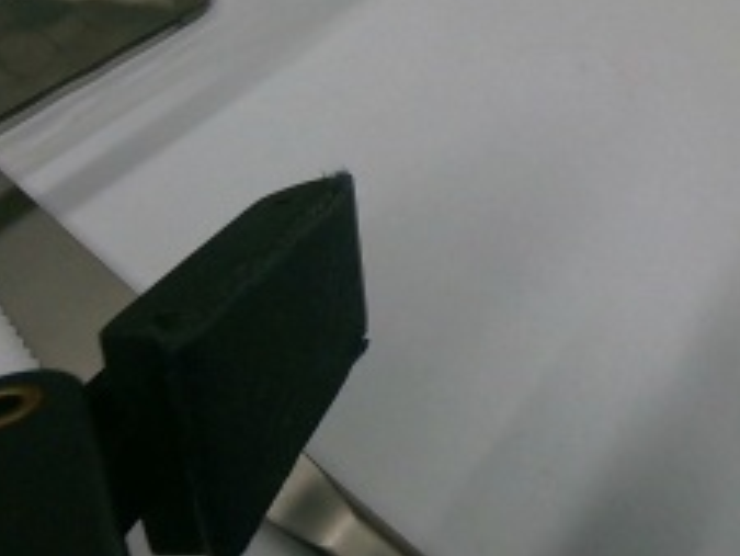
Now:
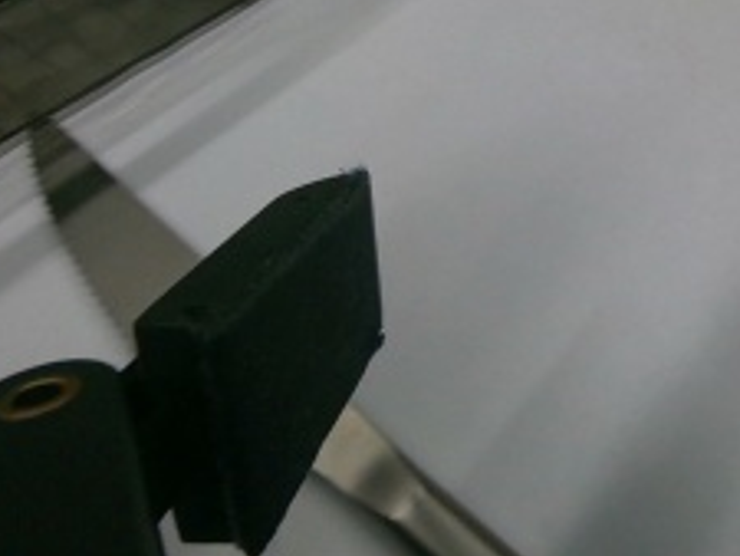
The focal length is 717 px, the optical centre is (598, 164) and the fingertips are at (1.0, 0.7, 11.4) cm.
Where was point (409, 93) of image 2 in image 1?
[351, 113]
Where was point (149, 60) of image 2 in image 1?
[75, 83]
